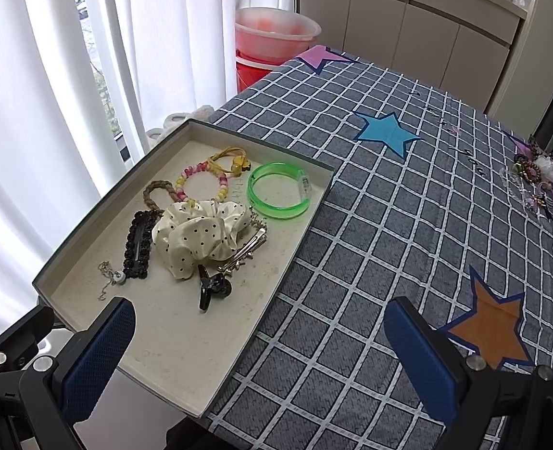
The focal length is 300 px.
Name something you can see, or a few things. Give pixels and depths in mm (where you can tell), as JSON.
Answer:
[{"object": "shallow cream tray", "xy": [74, 268], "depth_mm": 268}, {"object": "white polka-dot scrunchie", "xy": [202, 236], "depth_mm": 261}, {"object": "black beaded clip", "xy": [137, 244], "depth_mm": 287}, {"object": "cabinet", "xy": [406, 27], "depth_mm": 1157}, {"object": "green bangle", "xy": [279, 198]}]

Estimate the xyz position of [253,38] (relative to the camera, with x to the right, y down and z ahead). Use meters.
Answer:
(-0.081, -0.724, 0.986)

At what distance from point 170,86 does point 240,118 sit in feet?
2.033

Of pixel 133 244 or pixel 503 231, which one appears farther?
pixel 503 231

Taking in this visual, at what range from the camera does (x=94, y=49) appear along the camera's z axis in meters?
0.538

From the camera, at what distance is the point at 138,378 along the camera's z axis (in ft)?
0.669

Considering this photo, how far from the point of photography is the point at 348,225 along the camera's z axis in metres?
0.333

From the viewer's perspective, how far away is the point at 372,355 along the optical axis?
0.248m

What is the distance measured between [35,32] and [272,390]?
0.688 m

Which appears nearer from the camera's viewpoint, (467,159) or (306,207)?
(306,207)

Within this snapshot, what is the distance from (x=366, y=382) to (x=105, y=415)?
807mm

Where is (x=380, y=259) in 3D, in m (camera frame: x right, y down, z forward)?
(0.114, 0.038, 0.309)

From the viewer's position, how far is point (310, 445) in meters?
0.198

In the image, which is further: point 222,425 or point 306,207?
point 306,207

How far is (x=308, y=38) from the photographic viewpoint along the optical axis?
3.323 ft

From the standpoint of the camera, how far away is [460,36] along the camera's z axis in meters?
1.035

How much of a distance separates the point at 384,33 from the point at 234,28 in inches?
32.54

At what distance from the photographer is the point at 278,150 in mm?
356
